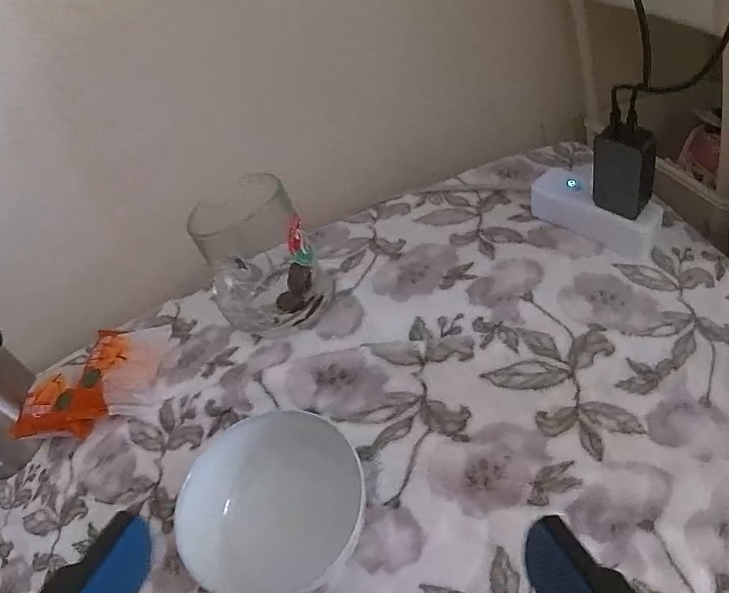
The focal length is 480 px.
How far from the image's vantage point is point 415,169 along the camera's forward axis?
0.52 meters

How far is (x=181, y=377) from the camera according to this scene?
1.285ft

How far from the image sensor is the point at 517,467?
252 millimetres

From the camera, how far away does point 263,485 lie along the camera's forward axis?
266 mm

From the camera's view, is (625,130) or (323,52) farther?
(323,52)

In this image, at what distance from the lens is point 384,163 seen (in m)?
0.51

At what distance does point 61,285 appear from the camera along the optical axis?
0.47 metres

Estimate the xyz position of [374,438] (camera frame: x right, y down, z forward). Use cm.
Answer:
(0.7, 9.0, 29.5)

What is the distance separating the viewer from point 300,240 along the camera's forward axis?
0.36 m

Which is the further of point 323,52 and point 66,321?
point 66,321

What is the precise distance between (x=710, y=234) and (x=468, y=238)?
23.0 cm

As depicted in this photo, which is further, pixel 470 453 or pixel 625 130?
pixel 625 130

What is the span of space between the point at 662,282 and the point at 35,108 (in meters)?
0.57

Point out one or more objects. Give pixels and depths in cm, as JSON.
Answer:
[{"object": "floral table", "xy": [595, 329], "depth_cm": 30.5}, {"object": "white bowl", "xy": [270, 515], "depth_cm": 25.6}]

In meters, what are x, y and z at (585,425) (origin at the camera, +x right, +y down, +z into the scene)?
(0.135, 0.073, 0.259)

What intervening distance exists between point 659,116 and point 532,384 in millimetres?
472

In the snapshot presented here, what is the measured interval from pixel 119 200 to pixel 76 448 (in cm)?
25.4

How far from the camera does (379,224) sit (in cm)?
46.5
